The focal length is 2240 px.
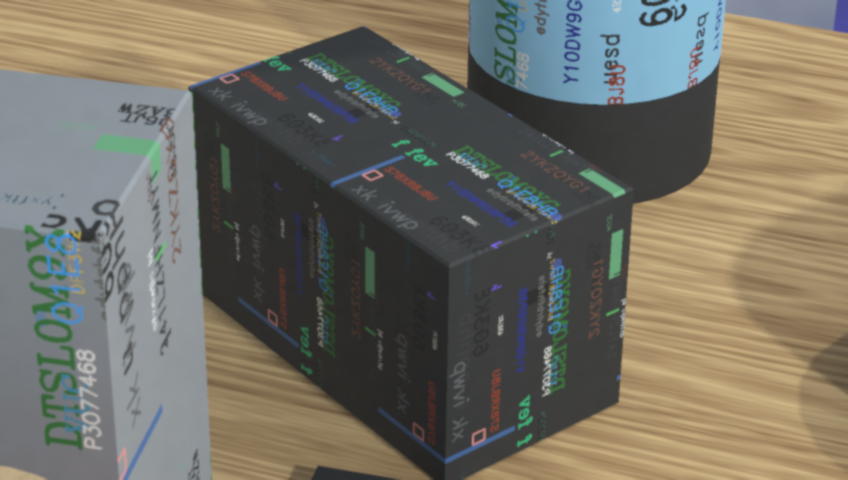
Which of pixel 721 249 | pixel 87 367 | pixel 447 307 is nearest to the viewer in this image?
pixel 87 367

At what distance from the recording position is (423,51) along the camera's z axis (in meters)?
0.862

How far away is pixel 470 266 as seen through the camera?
1.971 ft

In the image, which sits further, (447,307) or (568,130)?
(568,130)

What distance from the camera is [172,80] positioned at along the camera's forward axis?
84.0 cm

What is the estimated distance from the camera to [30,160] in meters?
0.463

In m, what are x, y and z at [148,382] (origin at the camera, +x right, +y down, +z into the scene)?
(-0.060, 0.031, 0.484)

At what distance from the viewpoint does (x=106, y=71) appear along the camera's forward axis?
845 mm

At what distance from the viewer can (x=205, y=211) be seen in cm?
69.7

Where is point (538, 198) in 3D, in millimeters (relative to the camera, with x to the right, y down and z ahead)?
(32, -12, 625)

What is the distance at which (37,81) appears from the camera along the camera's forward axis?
49.2 cm

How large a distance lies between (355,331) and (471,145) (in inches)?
2.50

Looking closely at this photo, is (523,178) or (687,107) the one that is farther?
(687,107)

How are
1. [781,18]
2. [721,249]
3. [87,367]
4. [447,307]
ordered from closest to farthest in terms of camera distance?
[87,367] < [447,307] < [721,249] < [781,18]

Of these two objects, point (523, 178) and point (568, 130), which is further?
point (568, 130)

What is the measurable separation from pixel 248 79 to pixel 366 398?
105 millimetres

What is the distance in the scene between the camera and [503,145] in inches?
25.57

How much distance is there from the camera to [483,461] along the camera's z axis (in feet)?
2.105

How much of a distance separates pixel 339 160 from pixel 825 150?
0.761ft

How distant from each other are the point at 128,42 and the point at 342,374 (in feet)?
0.825

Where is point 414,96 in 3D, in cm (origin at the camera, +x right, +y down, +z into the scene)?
(-0.3, -4.3, 67.4)

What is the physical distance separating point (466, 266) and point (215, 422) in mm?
107

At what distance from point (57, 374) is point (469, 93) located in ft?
0.801
